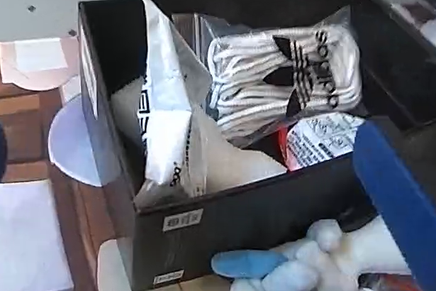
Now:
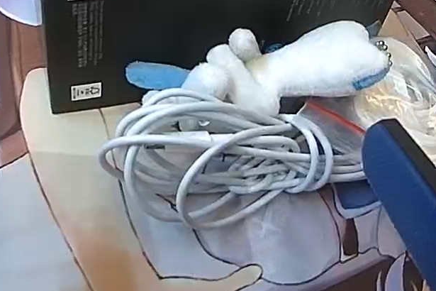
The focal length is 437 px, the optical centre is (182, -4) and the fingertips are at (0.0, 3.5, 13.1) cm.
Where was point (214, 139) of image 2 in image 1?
out of view
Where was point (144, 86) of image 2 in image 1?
[230, 275]
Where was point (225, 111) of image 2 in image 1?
out of view
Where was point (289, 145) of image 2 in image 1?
out of view
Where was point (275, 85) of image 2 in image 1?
[355, 269]
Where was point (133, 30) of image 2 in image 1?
[218, 228]
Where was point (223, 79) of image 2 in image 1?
[313, 278]
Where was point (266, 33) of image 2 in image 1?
[342, 202]
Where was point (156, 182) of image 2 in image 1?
out of view
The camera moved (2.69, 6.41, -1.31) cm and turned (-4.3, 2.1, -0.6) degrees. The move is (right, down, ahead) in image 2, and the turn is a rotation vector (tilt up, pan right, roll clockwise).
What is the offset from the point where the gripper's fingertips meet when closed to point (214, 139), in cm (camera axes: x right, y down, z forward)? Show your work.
Same point in image 1: out of view, so can't triangulate
Depth ≈ 13.3 cm
Right of the camera ≈ 1.0 cm
Down from the camera ≈ 4.5 cm
Offset = (right, down, depth) - fingertips = (1.0, 4.5, 13.3) - (0.0, 3.5, 13.1) = (1.0, 1.0, 0.2) cm
Would closing now pinch that exact spot? maybe
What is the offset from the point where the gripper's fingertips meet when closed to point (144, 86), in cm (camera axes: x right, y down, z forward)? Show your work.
Same point in image 1: (230, 275)
Lens distortion: too large to triangulate
Depth ≈ 16.9 cm
Right of the camera = (x - centre x) · depth / focal length = (144 - 182) · 16.9 / 437 = -1.5 cm
Down from the camera = (y - centre y) · depth / focal length = (86 - (-4)) · 16.9 / 437 = 3.5 cm
Offset = (right, down, depth) - fingertips = (-1.5, 3.5, 16.9) - (0.0, 3.5, 13.1) = (-1.5, 0.0, 3.8) cm
Would closing now pinch that exact spot? no
